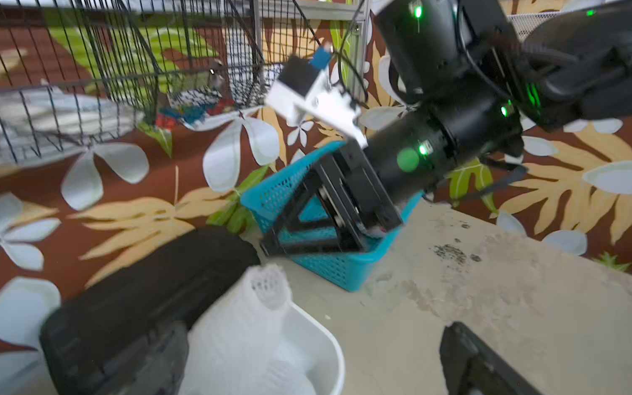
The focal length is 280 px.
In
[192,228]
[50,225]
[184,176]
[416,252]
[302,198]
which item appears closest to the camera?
[302,198]

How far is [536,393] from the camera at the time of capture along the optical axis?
68mm

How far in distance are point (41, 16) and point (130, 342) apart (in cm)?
32.7

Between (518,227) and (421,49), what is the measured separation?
646mm

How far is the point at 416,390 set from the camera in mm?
349

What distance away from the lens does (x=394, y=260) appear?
1.715 feet

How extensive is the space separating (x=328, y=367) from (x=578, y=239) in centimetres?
60.9

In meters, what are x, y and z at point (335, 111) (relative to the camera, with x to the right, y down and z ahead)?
(0.016, -0.066, 0.225)

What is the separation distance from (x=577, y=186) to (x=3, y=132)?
81.5 centimetres

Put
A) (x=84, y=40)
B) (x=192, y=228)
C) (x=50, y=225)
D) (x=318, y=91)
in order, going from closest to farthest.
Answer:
(x=318, y=91), (x=84, y=40), (x=50, y=225), (x=192, y=228)

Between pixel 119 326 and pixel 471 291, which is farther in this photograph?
pixel 471 291

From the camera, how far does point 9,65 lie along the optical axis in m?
0.27

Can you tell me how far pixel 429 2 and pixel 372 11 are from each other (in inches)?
23.99

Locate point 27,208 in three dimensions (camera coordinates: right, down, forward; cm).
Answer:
(-32.6, 1.1, 32.1)

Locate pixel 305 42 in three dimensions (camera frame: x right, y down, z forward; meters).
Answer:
(-0.021, -0.308, 0.577)

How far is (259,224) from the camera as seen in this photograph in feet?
1.61

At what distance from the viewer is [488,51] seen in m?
0.18

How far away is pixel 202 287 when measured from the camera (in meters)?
0.38

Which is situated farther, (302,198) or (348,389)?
(348,389)

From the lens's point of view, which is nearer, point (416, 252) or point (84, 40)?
point (84, 40)

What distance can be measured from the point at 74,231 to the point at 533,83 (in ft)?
1.62

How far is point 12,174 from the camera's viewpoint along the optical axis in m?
0.30

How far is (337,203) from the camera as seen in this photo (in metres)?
0.18
